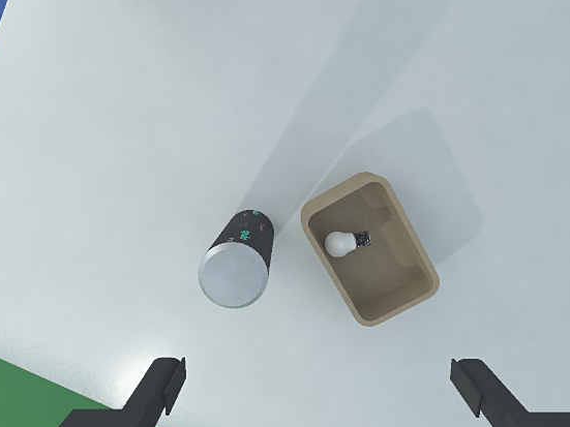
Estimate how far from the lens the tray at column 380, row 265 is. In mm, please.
388 millimeters.
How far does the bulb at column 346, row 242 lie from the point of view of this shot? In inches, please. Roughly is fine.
14 inches.
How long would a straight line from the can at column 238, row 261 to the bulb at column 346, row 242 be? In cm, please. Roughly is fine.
15 centimeters.
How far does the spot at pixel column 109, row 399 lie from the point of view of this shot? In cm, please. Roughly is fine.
43 centimeters.
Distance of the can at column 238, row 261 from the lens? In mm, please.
249 millimeters.
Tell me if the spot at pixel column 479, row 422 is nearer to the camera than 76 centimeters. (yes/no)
Yes.
